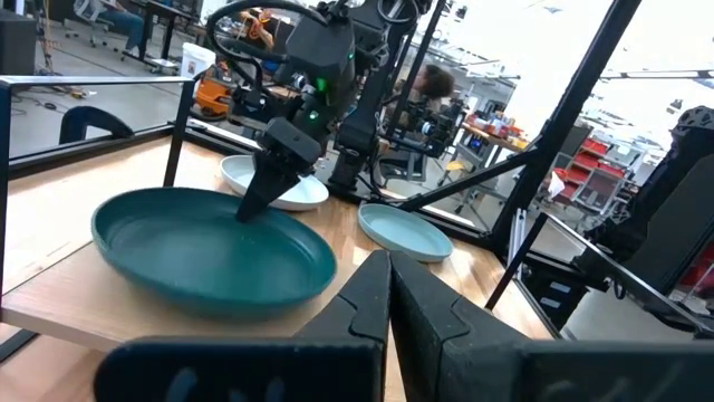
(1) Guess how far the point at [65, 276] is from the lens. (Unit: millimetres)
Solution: 258
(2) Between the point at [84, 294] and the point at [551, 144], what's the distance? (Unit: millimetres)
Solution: 792
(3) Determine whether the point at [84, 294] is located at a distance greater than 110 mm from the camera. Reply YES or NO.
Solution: YES
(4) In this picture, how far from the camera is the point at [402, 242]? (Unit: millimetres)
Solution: 651
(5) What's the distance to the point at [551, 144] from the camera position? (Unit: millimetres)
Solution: 744
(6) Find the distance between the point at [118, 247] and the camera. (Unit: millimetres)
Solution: 281
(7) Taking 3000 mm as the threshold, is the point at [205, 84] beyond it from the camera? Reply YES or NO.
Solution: YES
